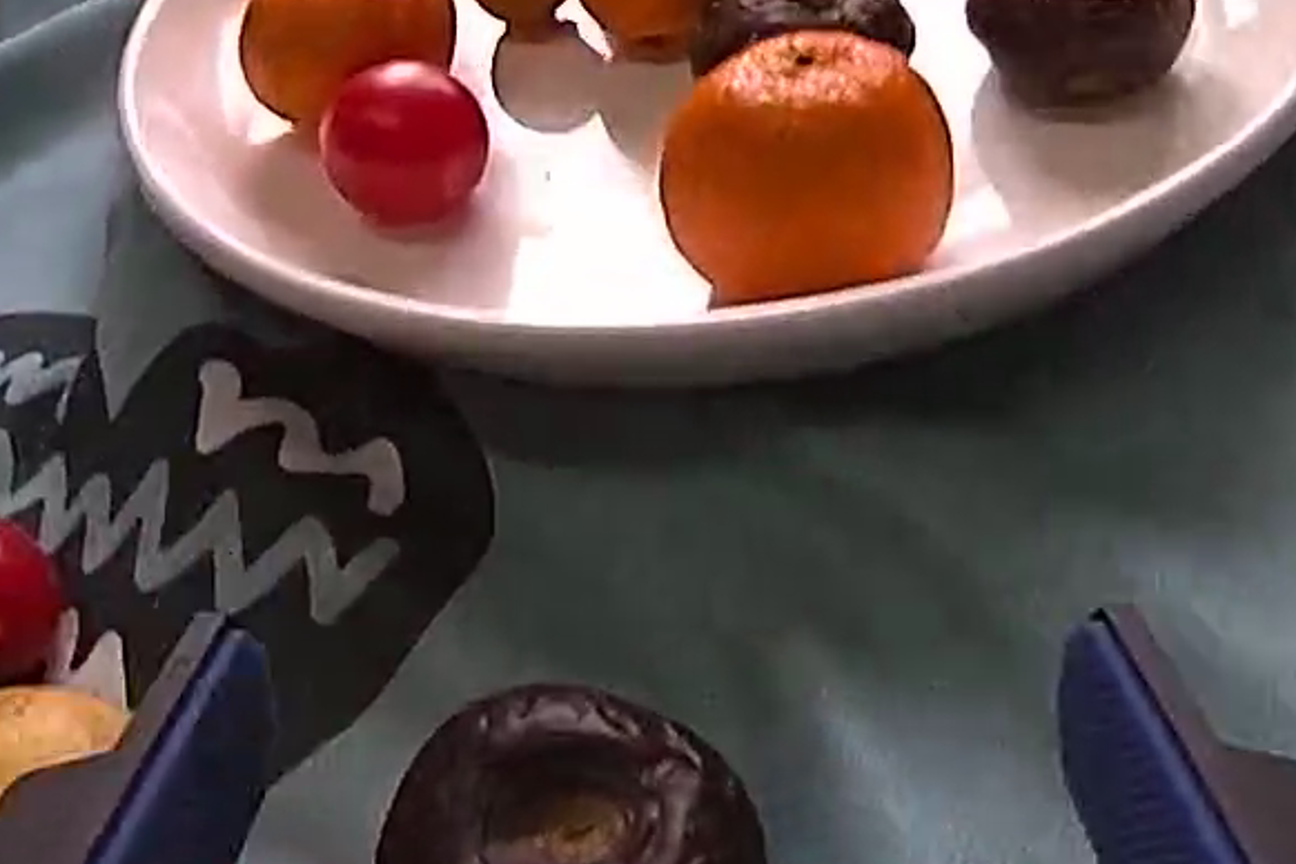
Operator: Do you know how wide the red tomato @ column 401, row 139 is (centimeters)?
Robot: Best guess: 3.1 cm.
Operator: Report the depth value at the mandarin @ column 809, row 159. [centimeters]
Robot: It's roughly 19.7 cm from the lens.
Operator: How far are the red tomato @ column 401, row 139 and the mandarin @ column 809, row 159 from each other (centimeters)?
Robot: Straight line: 8.0 cm.
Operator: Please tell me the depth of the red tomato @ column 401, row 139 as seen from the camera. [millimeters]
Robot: Roughly 239 mm.
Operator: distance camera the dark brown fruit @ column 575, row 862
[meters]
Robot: About 0.141 m.
